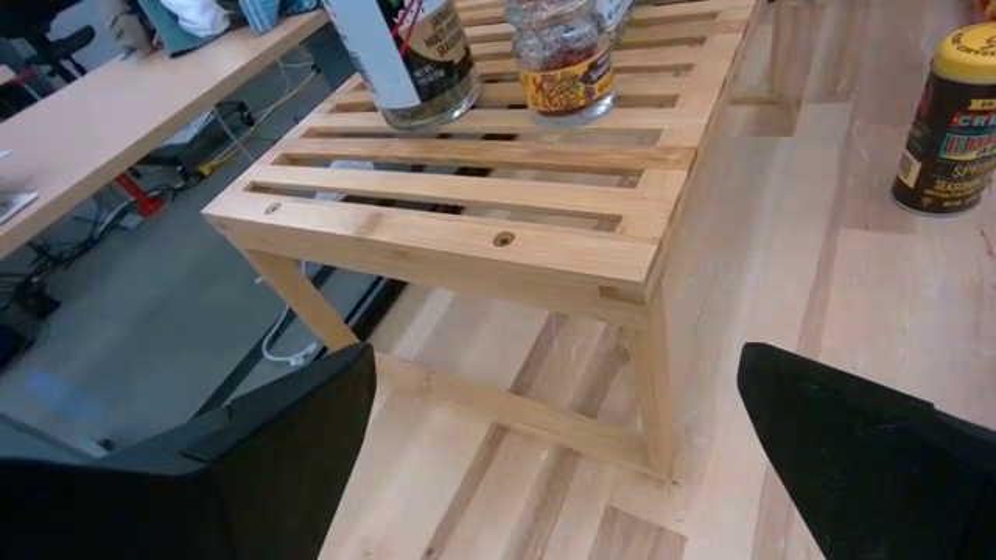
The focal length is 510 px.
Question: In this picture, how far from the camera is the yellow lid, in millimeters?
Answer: 281

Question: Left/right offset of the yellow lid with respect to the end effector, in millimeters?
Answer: right: 251

